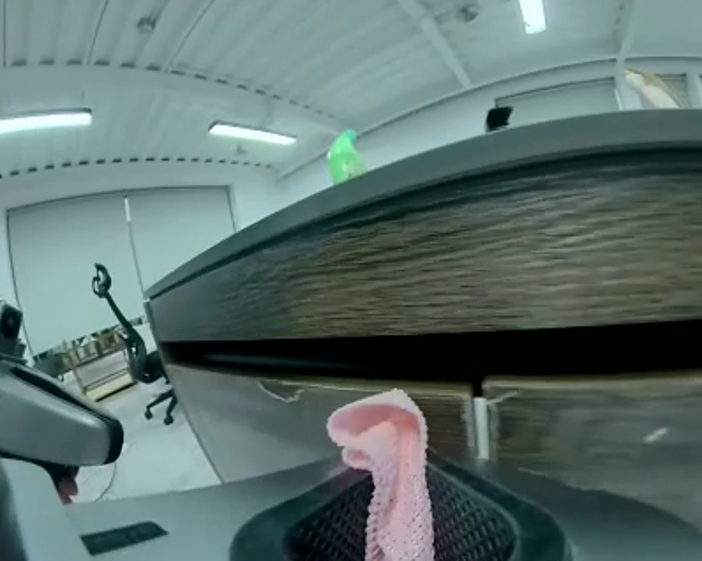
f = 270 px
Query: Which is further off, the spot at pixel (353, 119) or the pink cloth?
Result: The spot at pixel (353, 119)
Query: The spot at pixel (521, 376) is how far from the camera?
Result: 88 mm
